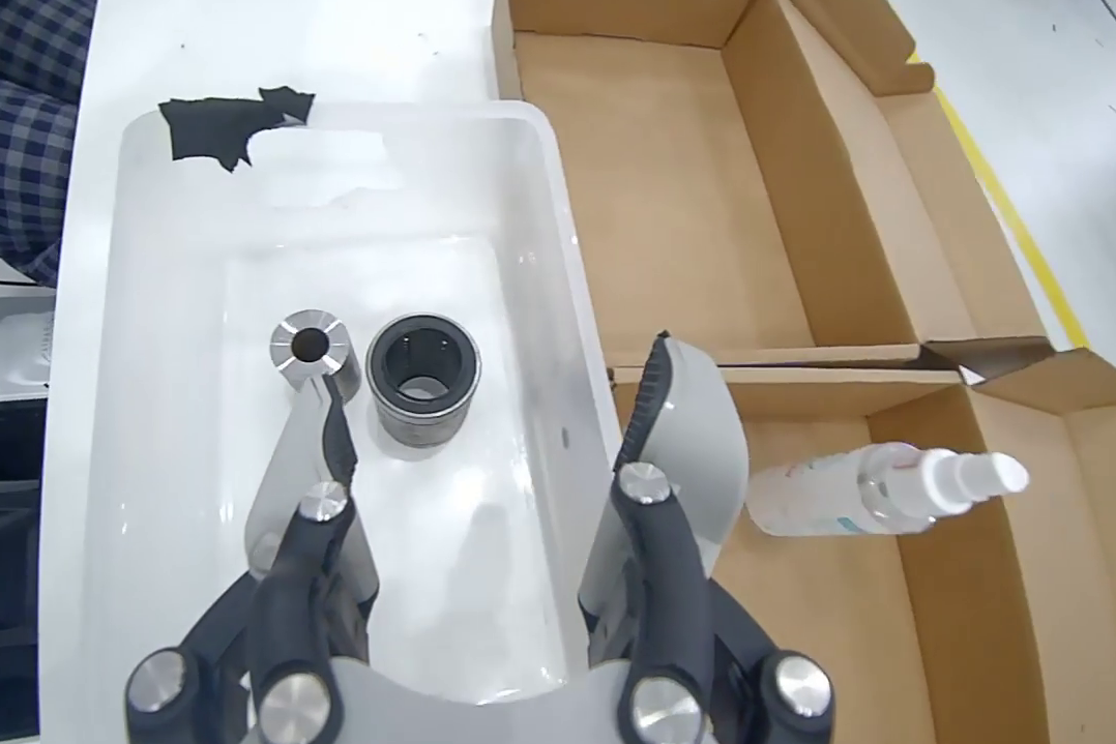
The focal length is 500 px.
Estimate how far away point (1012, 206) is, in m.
1.377
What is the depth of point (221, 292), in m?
0.292
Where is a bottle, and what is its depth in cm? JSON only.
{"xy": [889, 485], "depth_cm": 19.8}
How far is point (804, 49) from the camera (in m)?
0.346
